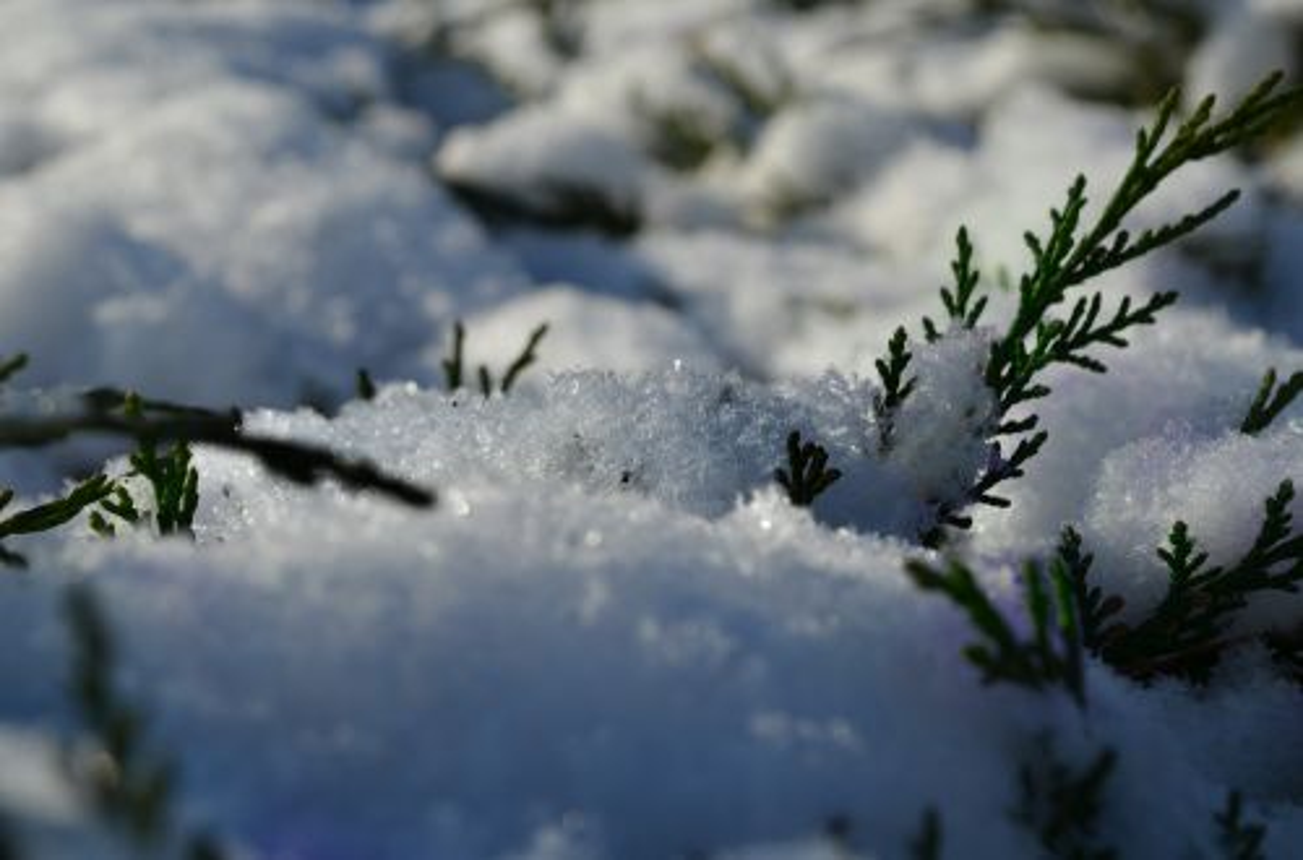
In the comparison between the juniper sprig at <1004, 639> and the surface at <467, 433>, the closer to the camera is the juniper sprig at <1004, 639>.
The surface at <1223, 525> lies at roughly 375 millimetres from the camera.
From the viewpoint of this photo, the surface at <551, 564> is 293 millimetres away.
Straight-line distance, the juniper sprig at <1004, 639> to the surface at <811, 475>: 84 millimetres.
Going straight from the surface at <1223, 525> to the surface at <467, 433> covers 141 millimetres.
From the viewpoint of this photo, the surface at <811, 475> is 364 millimetres away.
